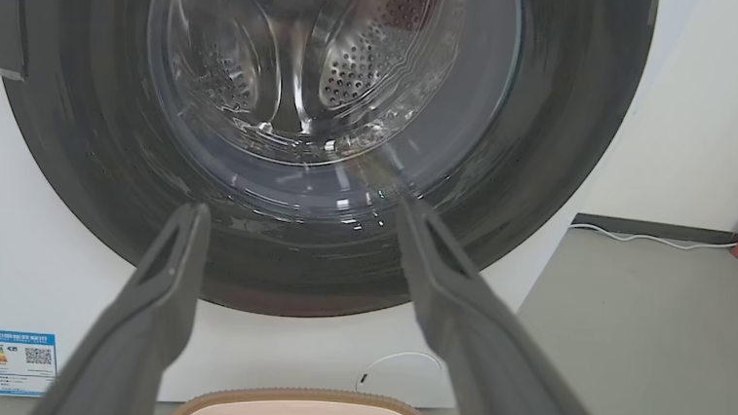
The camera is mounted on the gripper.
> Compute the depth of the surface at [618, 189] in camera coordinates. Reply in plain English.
Close to 1.253 metres.
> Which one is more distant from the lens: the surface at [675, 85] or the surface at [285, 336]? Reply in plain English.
I'd go with the surface at [675, 85].
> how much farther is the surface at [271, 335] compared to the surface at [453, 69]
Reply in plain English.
0.113 metres behind.
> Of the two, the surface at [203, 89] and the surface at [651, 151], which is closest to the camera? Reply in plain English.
The surface at [203, 89], it seems.
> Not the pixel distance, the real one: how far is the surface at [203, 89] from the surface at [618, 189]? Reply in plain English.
Somewhere around 1.157 metres.
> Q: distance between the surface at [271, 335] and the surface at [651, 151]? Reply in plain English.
Around 1.072 metres, point to point.
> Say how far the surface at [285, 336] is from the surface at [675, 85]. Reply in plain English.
1.040 metres
